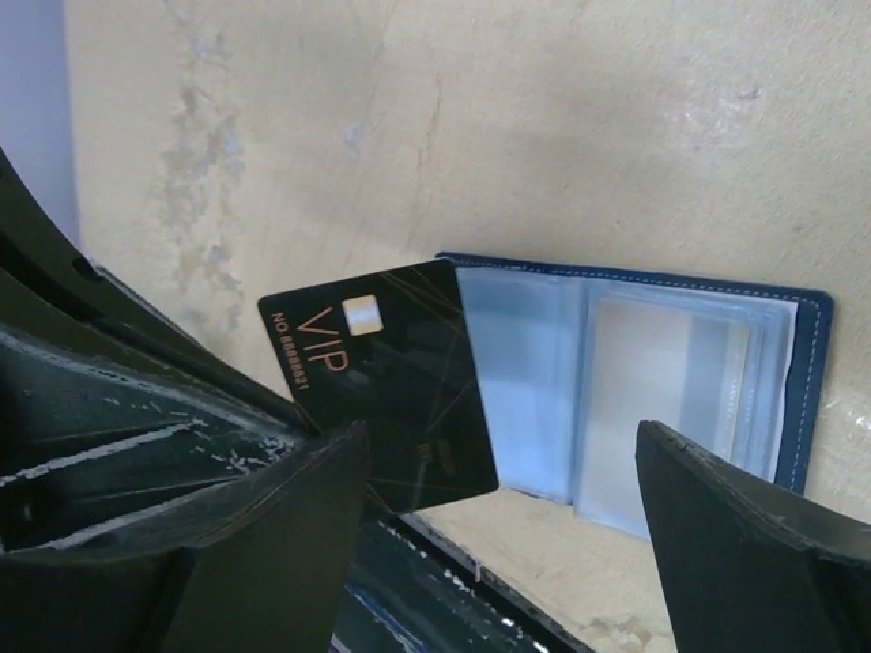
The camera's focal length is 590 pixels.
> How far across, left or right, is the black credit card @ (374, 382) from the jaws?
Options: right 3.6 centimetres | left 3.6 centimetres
left 3.6 centimetres
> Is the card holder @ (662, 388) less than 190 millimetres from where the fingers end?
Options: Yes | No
Yes
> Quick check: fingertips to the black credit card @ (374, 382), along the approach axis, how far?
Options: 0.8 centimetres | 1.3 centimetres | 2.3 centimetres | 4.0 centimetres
2.3 centimetres
